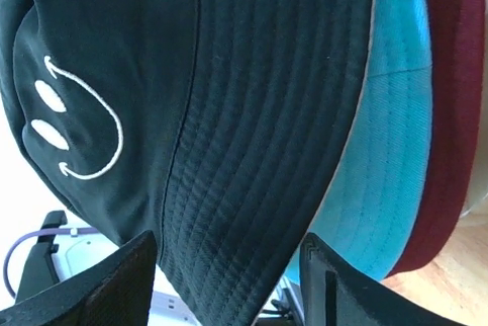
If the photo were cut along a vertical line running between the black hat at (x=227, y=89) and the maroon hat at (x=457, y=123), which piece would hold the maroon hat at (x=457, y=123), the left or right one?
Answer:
right
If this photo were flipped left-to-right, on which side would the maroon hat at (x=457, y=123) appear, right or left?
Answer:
left
